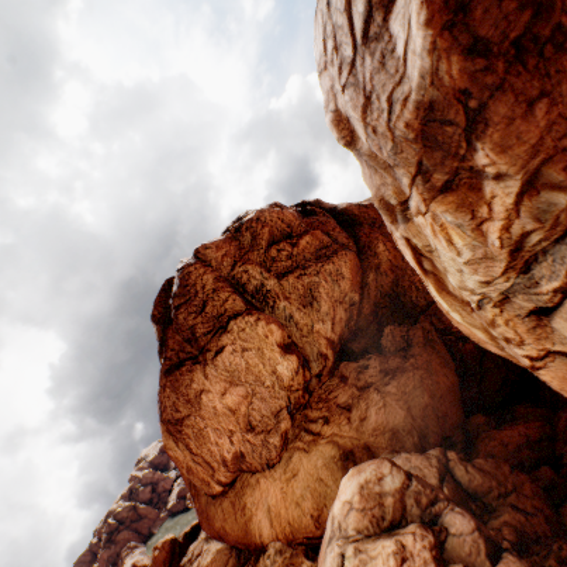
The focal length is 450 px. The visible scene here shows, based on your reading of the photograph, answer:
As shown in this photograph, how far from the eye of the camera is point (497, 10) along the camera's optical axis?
7.98 metres

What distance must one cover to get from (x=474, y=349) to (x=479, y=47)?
3187 cm

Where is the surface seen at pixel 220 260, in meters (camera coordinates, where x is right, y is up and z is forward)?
(-4.53, 1.61, 32.24)

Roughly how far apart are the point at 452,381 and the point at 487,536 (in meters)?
13.7

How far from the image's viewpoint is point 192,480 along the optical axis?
3345cm

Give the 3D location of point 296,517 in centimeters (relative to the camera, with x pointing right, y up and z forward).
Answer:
(90, -1658, 3192)

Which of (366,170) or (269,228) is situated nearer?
(366,170)

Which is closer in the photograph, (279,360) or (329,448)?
(279,360)

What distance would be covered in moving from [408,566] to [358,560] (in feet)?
8.39

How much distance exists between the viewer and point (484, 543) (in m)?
23.9

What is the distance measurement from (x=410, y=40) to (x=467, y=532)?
80.8ft

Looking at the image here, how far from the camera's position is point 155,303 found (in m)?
37.7

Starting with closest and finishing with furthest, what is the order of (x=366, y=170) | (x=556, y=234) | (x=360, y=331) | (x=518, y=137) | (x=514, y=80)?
(x=514, y=80) → (x=518, y=137) → (x=556, y=234) → (x=366, y=170) → (x=360, y=331)

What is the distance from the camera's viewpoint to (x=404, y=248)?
18510 millimetres

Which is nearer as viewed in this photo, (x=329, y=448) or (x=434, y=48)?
(x=434, y=48)

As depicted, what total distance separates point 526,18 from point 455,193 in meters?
5.41

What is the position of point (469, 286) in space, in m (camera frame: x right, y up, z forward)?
(5.95, -0.09, 14.39)

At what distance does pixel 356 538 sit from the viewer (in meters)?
24.2

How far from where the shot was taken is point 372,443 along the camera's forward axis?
33.5 m

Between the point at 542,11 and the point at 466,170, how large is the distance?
4.65 meters

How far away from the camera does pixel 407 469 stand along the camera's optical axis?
28022 millimetres

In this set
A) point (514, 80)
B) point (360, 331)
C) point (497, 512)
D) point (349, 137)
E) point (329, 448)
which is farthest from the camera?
point (360, 331)

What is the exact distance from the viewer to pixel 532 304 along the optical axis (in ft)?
38.6
